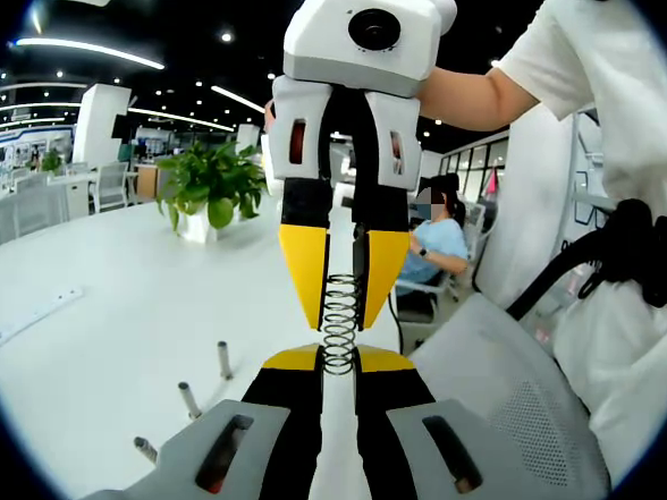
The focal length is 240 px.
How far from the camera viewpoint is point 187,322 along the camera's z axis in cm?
32.1

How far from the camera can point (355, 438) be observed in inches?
8.09

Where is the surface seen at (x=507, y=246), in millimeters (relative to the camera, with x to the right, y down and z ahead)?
(1982, -24, 2219)

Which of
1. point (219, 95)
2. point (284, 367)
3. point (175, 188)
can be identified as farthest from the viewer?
point (219, 95)

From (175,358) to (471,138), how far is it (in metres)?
6.14

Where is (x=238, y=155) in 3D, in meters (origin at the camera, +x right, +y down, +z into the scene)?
(-0.265, -0.262, 0.598)

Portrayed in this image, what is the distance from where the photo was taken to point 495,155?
3.52 m

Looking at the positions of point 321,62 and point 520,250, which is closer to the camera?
point 321,62

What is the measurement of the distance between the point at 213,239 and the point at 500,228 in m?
2.98

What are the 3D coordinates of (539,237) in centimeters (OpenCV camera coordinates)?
(194.6, -10.1, 165.2)

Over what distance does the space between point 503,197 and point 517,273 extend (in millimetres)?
1007

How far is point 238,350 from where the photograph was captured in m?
0.30

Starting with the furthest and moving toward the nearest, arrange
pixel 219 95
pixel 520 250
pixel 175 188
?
pixel 219 95
pixel 520 250
pixel 175 188

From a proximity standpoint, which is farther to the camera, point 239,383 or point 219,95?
point 219,95

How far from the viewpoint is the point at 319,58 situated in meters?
0.08

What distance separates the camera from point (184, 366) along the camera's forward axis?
24.1 centimetres

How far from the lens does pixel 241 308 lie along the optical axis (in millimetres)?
397

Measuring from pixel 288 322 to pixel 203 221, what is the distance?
41.2 centimetres

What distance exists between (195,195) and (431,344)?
0.60 meters

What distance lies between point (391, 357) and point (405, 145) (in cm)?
10.2

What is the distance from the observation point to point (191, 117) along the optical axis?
498.3cm

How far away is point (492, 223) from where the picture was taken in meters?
2.43
